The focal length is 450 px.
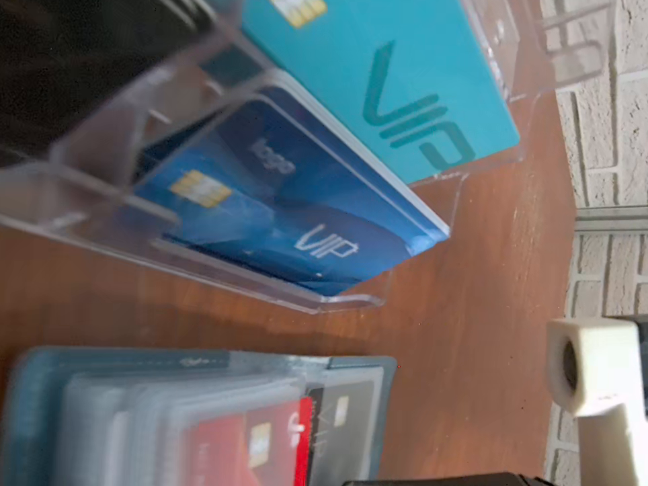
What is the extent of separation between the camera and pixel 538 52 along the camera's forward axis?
0.481 ft

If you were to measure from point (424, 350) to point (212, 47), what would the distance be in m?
0.217

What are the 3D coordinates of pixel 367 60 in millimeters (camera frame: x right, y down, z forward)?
(11, -38, 109)

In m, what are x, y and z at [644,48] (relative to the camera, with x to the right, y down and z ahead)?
(0.349, -0.196, 0.486)

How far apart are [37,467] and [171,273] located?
0.174ft

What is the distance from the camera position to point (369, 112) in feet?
0.411

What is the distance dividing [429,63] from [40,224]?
91 mm

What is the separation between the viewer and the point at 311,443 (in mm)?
159

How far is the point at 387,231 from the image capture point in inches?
5.47

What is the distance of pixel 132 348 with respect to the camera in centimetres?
12.2

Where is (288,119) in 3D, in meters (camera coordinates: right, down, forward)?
(-0.006, -0.022, 0.094)

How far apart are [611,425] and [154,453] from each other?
144mm

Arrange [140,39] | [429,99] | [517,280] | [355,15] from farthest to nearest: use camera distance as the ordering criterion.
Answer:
[517,280] → [429,99] → [355,15] → [140,39]

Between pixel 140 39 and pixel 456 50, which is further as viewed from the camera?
pixel 456 50

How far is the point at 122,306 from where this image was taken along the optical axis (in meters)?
0.121

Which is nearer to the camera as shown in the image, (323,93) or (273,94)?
(273,94)

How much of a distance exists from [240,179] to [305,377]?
0.076 m

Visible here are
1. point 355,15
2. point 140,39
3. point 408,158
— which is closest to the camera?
point 140,39

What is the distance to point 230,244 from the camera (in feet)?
0.418

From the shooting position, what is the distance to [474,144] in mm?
138

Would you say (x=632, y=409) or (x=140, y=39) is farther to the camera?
(x=632, y=409)

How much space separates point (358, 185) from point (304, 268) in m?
0.041

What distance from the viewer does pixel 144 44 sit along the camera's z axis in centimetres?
7.6
